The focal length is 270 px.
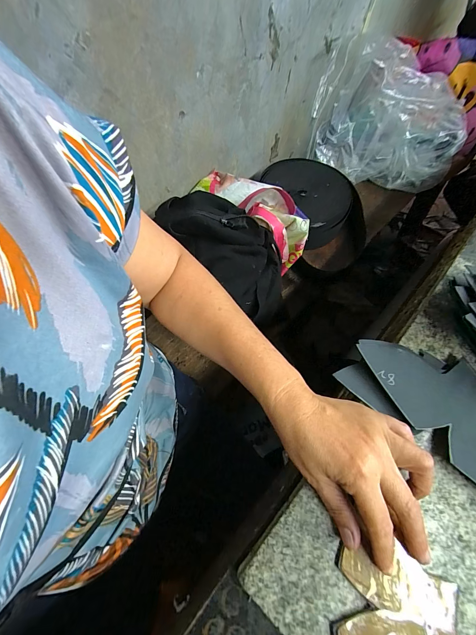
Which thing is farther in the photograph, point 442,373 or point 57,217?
point 442,373

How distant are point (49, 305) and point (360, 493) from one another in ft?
0.824

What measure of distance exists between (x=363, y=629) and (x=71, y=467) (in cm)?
24.6

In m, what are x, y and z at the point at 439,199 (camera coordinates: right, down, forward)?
(0.958, -0.562, 1.289)

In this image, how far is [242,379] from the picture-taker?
26.5 centimetres

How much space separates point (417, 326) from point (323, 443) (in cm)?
17.6

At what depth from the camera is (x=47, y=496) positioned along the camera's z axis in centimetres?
18.6

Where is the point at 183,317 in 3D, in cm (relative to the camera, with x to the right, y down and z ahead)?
(-6.0, 0.1, 29.5)

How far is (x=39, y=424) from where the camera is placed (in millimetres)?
173

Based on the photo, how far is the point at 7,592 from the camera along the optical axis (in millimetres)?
172

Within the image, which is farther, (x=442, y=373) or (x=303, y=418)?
(x=442, y=373)

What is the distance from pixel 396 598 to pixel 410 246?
131.8 cm

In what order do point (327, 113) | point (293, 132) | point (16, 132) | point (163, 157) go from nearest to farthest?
point (16, 132) < point (163, 157) < point (327, 113) < point (293, 132)

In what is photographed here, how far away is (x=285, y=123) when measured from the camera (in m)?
0.666

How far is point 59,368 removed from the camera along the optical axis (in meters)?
0.179

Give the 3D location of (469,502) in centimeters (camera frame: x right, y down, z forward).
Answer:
(19.6, 15.7, 23.0)

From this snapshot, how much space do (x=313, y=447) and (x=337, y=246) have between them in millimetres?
538

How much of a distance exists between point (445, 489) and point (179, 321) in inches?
11.46

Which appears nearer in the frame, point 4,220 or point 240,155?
point 4,220

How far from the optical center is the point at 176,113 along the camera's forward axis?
18.03 inches

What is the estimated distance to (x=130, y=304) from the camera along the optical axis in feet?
0.772

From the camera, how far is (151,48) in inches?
14.67

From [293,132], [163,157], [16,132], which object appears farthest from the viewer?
[293,132]
